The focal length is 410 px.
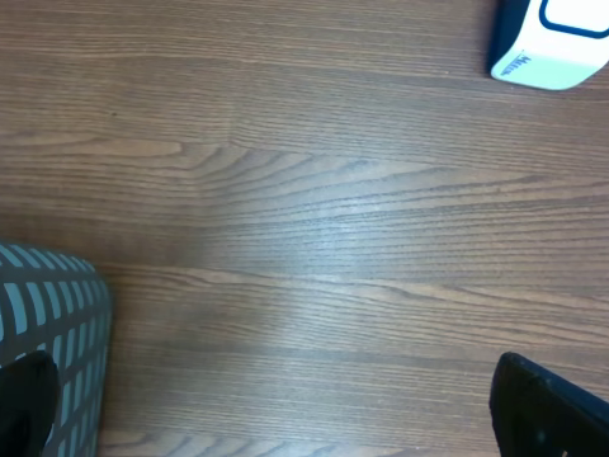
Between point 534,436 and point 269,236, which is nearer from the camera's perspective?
point 534,436

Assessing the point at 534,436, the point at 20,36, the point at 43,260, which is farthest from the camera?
the point at 20,36

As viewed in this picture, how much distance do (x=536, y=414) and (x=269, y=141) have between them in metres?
0.36

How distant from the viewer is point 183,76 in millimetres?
399

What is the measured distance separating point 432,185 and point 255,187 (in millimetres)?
182

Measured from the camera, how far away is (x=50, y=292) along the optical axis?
219mm

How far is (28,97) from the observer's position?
0.38 metres

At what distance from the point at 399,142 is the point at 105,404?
38.9cm

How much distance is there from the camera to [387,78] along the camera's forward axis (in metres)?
0.43

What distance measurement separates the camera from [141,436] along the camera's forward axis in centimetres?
38.5

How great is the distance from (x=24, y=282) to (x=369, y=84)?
359mm

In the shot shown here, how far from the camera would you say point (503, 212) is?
44.8cm

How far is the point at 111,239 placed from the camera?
38.4cm

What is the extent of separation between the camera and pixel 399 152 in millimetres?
432

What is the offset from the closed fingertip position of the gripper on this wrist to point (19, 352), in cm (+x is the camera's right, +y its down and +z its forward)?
(-11.4, 2.0, 7.2)

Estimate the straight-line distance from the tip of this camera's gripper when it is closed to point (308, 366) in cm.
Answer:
33.3

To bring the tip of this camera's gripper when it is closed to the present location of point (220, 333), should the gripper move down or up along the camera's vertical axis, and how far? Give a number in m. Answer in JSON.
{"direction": "down", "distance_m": 0.069}

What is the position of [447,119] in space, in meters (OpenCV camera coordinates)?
(0.147, -0.113, 0.441)

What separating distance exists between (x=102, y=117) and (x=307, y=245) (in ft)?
0.78

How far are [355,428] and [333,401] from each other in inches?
1.42

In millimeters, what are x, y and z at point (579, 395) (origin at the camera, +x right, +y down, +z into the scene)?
(44, 27, 70)

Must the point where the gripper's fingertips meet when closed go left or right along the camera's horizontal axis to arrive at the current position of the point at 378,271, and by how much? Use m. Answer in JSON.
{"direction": "right", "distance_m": 0.083}

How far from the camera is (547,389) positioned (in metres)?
0.07

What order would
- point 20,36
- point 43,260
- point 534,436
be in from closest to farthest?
point 534,436
point 43,260
point 20,36

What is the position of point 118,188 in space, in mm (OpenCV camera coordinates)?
(-181, -39, 386)

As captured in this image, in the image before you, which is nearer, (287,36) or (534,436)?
(534,436)
